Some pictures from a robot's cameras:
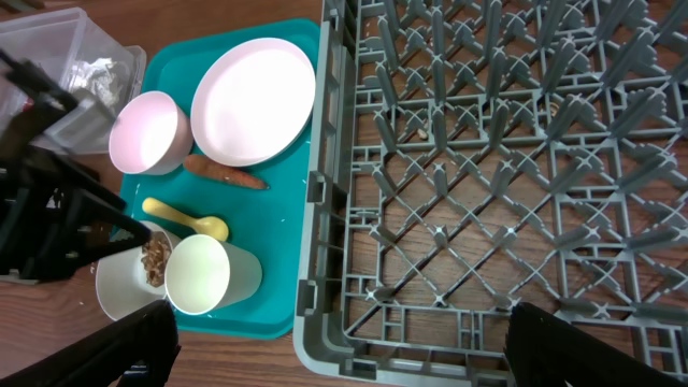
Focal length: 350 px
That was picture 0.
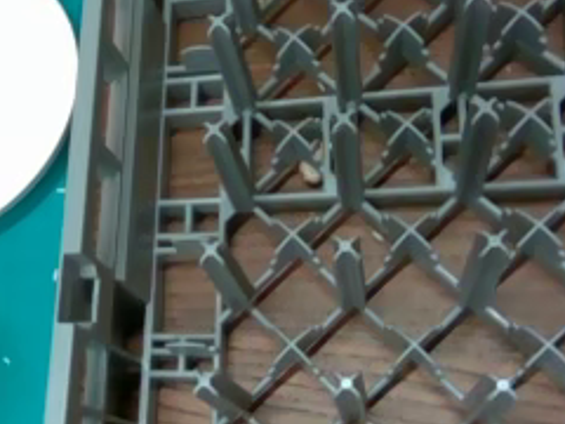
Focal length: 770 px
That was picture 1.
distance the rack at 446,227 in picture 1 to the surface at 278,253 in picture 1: 3.1 inches
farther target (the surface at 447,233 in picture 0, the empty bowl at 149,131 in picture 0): the empty bowl at 149,131 in picture 0
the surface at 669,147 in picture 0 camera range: 12.0 inches
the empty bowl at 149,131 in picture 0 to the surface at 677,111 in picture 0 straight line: 24.4 inches
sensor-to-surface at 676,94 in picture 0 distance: 12.3 inches
